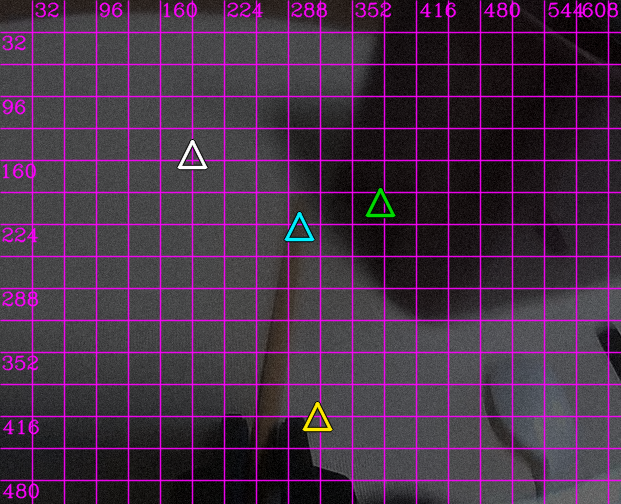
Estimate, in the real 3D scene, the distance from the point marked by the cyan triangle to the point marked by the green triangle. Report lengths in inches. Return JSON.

{"answer_in": 1.2}

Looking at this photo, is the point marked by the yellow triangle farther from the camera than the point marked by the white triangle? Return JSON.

{"answer": false}

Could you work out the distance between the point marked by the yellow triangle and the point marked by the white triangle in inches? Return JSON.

{"answer_in": 4.5}

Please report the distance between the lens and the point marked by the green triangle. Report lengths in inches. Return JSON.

{"answer_in": 6.7}

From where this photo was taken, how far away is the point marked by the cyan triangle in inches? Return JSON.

{"answer_in": 6.9}

